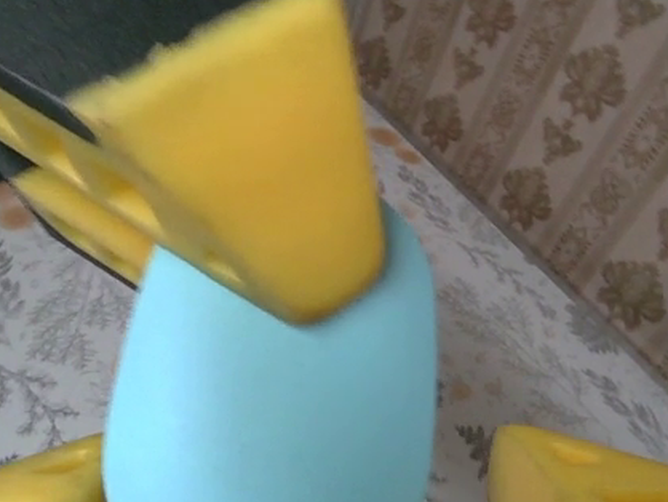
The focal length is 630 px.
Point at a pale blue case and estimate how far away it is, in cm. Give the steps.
Position in the image: (267, 446)
Opposite edges: (111, 406), (435, 406)
Size in pixels = 435 - 111 = 324 px
True size ≈ 4.0 cm
Distance = focal length × true size / size in pixels = 630 × 4.0 / 324 = 7.8 cm
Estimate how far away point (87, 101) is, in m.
0.07
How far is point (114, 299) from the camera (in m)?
0.45
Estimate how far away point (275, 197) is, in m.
0.07
